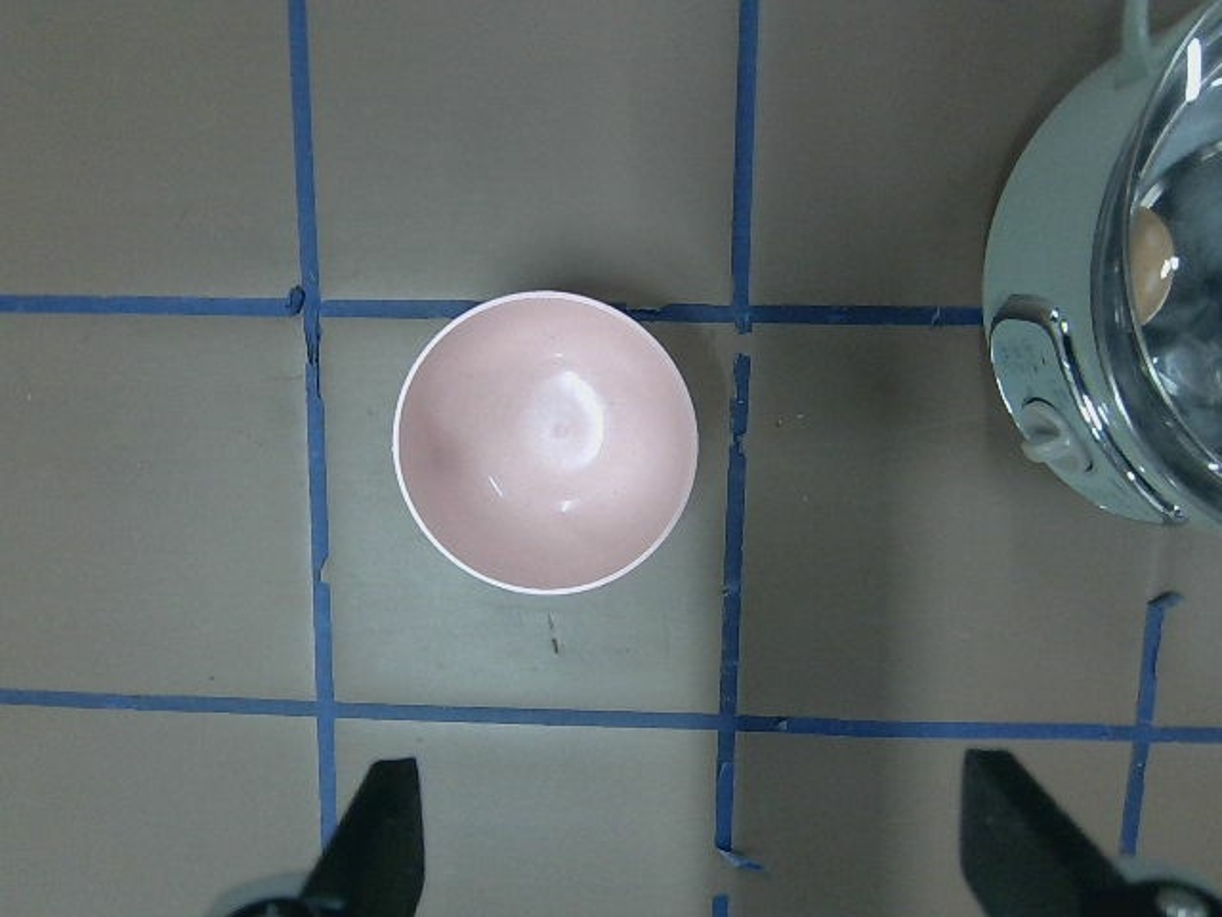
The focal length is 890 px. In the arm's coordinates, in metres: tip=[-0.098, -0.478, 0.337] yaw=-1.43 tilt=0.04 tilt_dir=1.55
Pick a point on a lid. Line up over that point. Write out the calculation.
Lid: at (1159, 220)
Going straight down, the gripper lands at: (666, 520)
Gap right in the image ~ 0.231 m
Gap up in the image ~ 0.137 m
Image right, in the arm's axes = (cos(yaw), sin(yaw)) = (cos(-1.43), sin(-1.43)) = (0.140, -0.990)
Image up, in the arm's axes = (-sin(yaw), cos(yaw)) = (0.990, 0.140)
Move = gap right * image right + gap up * image up = 0.231 * (0.140, -0.990) + 0.137 * (0.990, 0.140) = (0.168, -0.210) m
Target = tip + move = (-0.098, -0.478) + (0.168, -0.210) = (0.070, -0.688) m
Distance to move = sqrt(0.168**2 + (-0.210)**2) = 0.269 m
Lined up before the move (within 0.02 m)? 0.269 >= 0.02, so no
